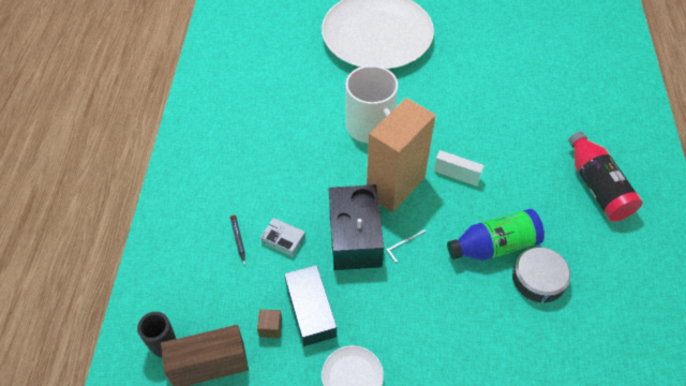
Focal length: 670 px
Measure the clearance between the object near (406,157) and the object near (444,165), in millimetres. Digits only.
20

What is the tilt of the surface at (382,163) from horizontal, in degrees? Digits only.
90

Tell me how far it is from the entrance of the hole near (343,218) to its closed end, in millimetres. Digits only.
6

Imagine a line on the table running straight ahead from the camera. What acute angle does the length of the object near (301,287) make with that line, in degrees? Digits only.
17

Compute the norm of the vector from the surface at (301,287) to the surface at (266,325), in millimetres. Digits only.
78

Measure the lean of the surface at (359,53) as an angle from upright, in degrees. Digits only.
90

